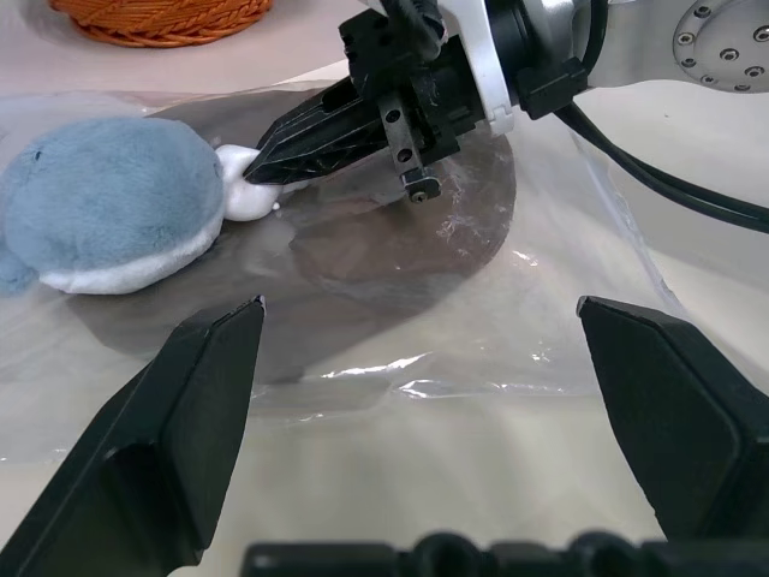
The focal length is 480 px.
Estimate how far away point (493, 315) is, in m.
0.220
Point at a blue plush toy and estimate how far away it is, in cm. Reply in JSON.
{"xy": [113, 203], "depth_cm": 16.8}
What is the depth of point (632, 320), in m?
0.083
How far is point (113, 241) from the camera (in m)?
0.169
